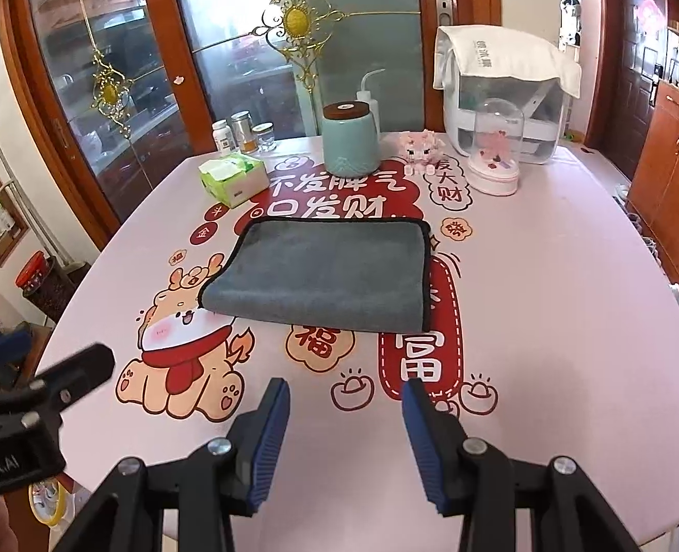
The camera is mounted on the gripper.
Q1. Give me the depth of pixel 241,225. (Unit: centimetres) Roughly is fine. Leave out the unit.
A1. 55

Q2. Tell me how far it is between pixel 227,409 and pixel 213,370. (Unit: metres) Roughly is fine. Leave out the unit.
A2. 0.06

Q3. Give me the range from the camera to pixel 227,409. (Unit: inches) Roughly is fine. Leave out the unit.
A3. 12

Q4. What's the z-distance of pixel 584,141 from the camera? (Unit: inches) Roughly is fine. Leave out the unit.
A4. 91

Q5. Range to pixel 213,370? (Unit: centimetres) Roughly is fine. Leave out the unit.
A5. 35

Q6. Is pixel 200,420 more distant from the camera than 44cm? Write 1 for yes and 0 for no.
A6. 0

